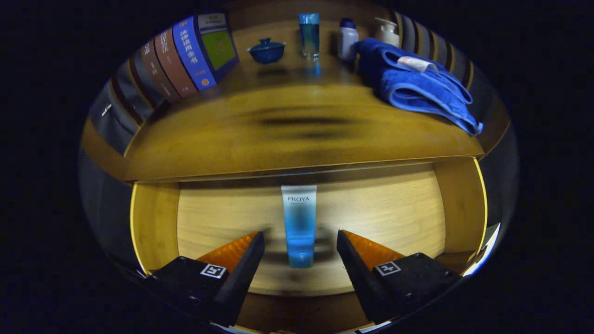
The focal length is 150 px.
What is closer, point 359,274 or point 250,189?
point 359,274

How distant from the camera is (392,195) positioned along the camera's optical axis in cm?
18.7

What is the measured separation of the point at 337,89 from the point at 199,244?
1.034 ft

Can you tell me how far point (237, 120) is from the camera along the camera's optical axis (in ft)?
0.414

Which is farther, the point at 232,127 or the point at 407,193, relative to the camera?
the point at 407,193

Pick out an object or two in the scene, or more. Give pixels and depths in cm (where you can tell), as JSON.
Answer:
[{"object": "smooth blue-and-white tube", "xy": [300, 227]}, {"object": "worktop", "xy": [287, 139], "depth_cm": 11.1}, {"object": "soft folded towel", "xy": [417, 88]}]

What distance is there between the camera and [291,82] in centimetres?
15.5

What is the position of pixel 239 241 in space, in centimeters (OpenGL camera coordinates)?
(-5.3, -6.7, -11.1)

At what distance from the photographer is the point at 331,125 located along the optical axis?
4.58 inches

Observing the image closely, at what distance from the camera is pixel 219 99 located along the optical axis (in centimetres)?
15.0

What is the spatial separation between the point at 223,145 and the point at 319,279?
0.207 metres

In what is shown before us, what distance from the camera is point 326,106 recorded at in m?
0.128

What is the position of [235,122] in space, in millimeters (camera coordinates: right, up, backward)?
(-61, 55, -126)

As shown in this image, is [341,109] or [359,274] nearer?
[359,274]

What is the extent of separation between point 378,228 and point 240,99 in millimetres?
248

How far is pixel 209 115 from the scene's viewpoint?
0.448 feet

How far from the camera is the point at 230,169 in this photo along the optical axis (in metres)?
0.102

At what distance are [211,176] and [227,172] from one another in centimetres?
1.5
